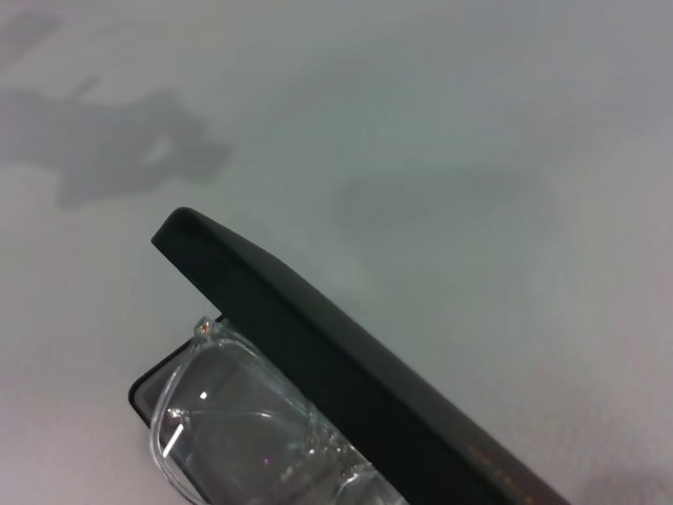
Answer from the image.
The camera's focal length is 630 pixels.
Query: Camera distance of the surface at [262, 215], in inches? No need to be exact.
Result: 12
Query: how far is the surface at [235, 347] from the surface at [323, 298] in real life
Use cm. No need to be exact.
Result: 4
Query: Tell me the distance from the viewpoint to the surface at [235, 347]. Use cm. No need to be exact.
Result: 25
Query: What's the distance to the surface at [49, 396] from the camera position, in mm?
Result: 272
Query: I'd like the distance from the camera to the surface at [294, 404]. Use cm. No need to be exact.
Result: 23
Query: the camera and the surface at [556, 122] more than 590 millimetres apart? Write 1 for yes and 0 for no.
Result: 0
